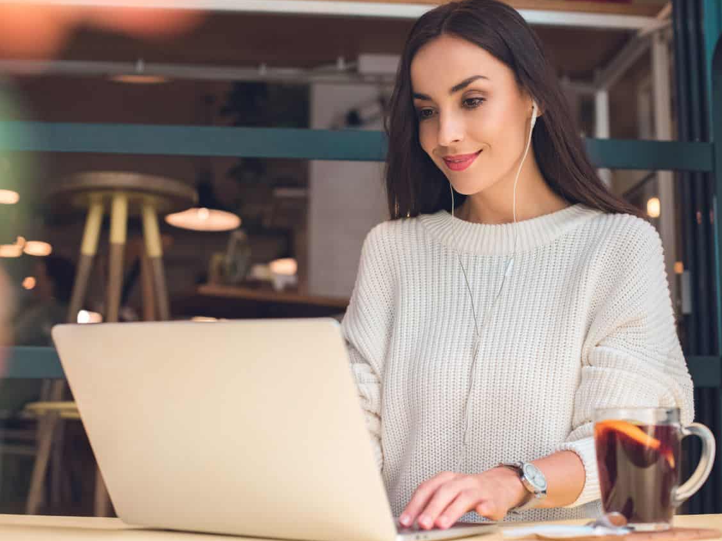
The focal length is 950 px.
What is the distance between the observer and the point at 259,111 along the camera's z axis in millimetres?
5761

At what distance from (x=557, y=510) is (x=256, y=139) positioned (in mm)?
852

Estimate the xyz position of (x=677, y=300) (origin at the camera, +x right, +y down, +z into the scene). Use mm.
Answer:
(721, 68, 2168)

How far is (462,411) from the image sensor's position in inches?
56.5

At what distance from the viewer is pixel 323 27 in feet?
8.36

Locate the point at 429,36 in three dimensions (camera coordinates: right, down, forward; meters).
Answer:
(0.11, -0.38, 1.53)

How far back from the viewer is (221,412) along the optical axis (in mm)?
785

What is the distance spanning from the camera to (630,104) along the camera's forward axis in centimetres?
290

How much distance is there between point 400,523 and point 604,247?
0.72m

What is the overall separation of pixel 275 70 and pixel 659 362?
2.14 metres

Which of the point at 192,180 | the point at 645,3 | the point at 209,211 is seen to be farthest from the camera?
the point at 192,180

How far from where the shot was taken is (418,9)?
2274 millimetres

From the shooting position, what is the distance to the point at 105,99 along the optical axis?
713 cm

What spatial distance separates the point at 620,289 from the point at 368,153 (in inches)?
23.6

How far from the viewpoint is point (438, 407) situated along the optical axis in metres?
1.44

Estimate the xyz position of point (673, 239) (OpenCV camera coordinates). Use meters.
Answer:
(0.78, -0.08, 2.37)

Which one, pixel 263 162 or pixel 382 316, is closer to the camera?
pixel 382 316

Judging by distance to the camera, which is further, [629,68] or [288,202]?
[288,202]

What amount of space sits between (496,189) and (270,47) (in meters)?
1.35

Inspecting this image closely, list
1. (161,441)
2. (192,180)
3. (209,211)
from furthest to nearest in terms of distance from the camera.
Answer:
(192,180), (209,211), (161,441)

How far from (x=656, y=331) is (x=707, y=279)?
1.61 ft

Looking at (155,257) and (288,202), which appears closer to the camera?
(155,257)

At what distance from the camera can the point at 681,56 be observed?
6.22 ft
